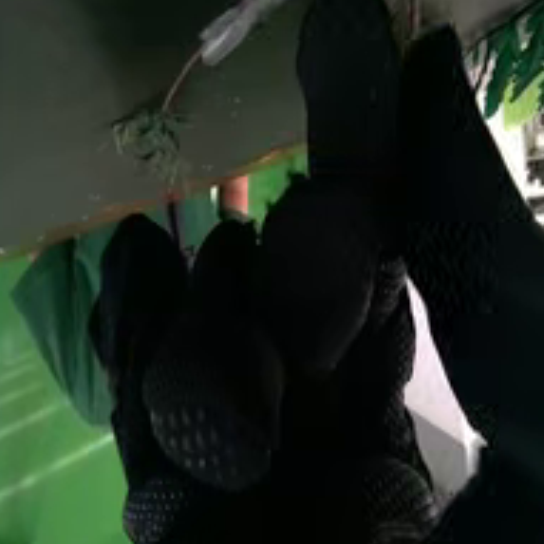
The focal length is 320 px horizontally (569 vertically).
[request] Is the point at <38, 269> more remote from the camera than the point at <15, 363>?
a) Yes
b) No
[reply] b) No
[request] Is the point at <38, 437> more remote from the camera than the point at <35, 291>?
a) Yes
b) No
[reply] a) Yes
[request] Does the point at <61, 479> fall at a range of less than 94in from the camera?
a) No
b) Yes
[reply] b) Yes
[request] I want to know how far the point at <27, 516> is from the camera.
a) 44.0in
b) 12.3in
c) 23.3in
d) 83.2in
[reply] a) 44.0in
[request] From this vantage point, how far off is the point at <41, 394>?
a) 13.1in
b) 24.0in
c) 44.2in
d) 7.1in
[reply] c) 44.2in
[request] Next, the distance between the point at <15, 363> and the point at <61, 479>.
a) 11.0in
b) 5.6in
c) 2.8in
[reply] a) 11.0in
